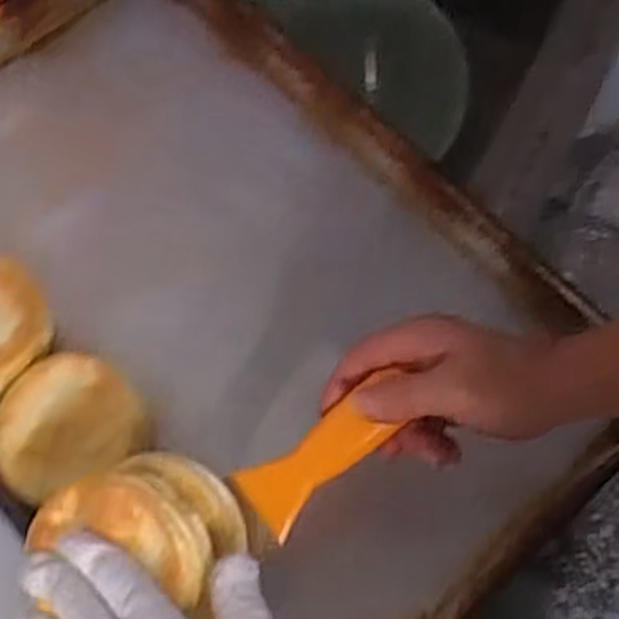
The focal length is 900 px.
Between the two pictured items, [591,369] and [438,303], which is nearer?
[591,369]

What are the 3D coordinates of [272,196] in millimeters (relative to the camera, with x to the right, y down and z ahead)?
(-31, -94, 755)

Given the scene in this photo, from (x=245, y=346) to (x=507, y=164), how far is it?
1.141ft

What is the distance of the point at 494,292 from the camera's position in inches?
28.44

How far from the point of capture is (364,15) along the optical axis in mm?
1187

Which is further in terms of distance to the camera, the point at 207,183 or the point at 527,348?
the point at 207,183

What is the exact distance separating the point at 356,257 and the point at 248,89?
176 millimetres

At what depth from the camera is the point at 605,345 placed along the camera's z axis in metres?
0.499

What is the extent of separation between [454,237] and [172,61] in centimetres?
28.6

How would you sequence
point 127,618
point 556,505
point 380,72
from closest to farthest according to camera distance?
point 127,618
point 556,505
point 380,72

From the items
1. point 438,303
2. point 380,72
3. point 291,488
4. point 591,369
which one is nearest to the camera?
point 591,369

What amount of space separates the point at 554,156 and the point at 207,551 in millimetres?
570

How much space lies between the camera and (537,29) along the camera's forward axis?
130.8 centimetres

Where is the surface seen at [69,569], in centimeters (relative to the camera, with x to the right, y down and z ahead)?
(-13.2, 14.3, 48.1)

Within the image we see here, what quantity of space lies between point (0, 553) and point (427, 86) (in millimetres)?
949

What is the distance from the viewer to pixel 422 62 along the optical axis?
4.252 feet

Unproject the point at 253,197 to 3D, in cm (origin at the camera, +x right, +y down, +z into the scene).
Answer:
(-4.7, -9.2, 75.3)

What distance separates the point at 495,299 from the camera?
0.722 m

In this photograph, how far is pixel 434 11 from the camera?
120.4 centimetres

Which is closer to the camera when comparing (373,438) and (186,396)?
(373,438)

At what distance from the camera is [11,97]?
747mm

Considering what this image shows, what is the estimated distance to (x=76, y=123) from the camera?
0.748 metres

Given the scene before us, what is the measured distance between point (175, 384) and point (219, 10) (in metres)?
0.339
